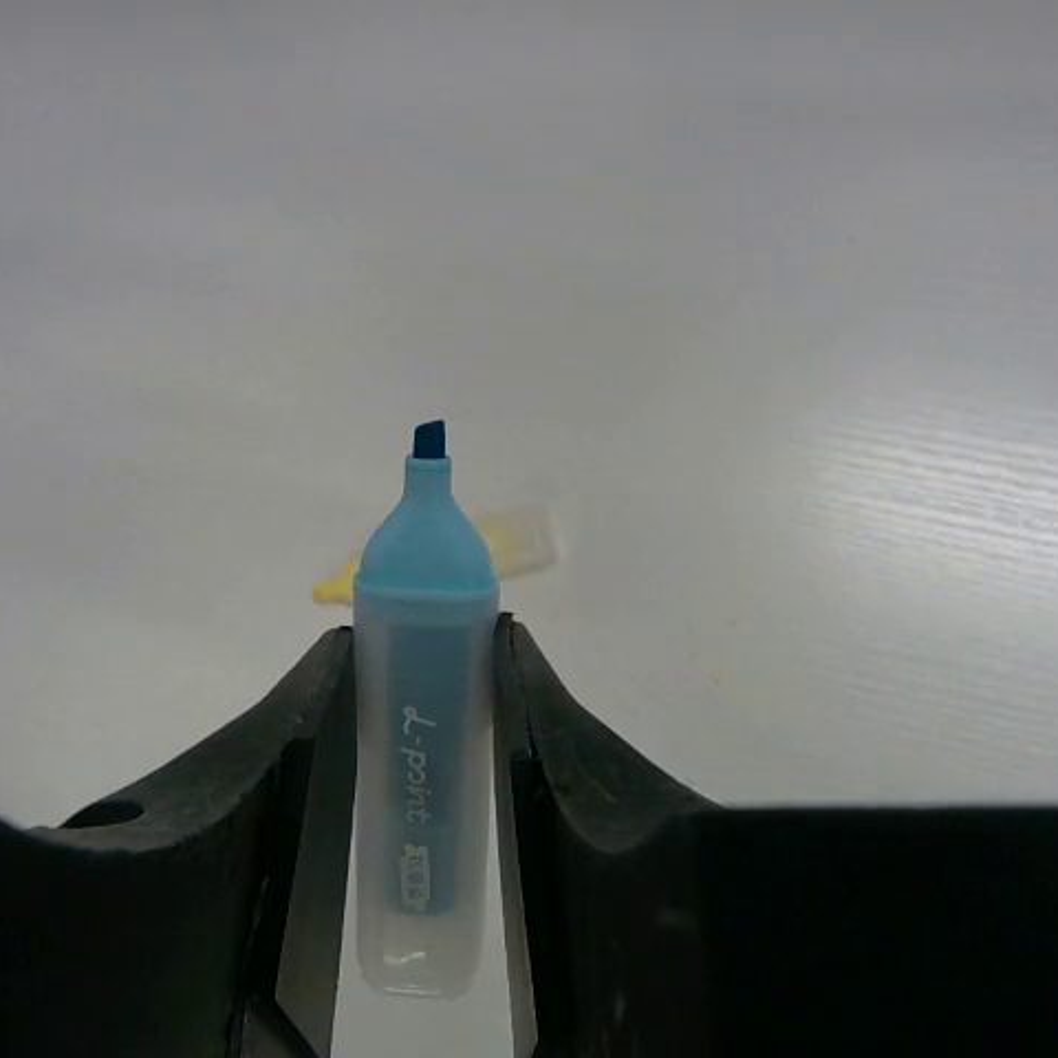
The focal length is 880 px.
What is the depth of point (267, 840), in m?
0.075
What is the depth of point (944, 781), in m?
0.281
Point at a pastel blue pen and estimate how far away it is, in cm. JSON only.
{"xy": [426, 583], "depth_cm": 12.9}
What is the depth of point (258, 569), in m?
0.373
